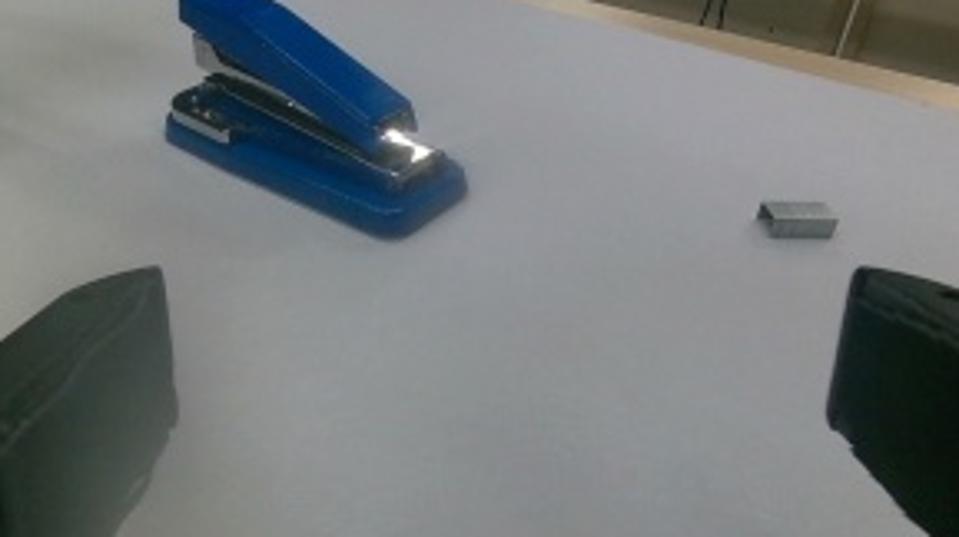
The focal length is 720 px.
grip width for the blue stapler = 6 cm.
